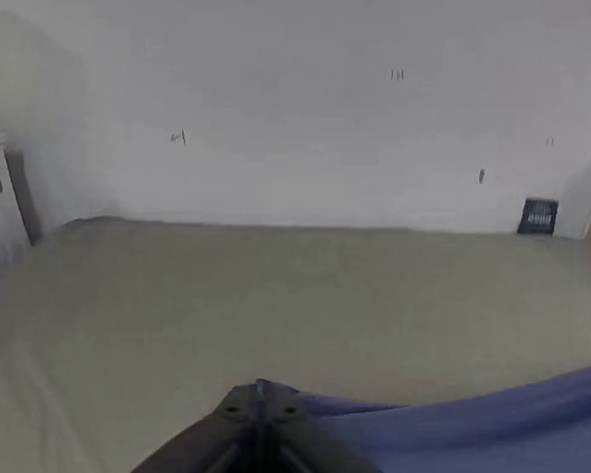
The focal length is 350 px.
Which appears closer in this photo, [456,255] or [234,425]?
[234,425]

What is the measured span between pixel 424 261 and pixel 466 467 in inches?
23.67

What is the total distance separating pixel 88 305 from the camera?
656mm

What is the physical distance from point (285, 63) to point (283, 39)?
6.8 centimetres

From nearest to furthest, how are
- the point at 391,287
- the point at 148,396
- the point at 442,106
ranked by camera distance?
the point at 148,396 < the point at 391,287 < the point at 442,106

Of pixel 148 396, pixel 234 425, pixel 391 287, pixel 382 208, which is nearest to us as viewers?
pixel 234 425

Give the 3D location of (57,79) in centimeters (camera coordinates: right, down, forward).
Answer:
(-74.3, -51.3, 85.4)

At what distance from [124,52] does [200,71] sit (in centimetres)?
24.3

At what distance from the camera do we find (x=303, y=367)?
1.864 feet

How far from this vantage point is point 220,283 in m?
0.772

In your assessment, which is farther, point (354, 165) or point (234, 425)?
point (354, 165)

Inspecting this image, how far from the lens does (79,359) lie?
52.1 centimetres

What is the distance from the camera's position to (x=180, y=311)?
2.206ft

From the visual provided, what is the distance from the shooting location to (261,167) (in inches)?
40.34

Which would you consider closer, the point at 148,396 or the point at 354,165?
the point at 148,396

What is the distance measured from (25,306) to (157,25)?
819mm

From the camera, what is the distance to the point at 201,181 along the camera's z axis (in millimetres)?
1039

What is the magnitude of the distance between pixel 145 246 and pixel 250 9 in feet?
2.365

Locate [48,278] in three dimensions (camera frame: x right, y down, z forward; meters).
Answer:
(-0.620, 0.104, 0.723)

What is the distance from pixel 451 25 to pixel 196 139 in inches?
32.75

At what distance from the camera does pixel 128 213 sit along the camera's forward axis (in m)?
1.082

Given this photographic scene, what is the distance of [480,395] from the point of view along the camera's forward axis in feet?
1.681

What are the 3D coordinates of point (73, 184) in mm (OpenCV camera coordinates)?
(-760, -187, 1024)
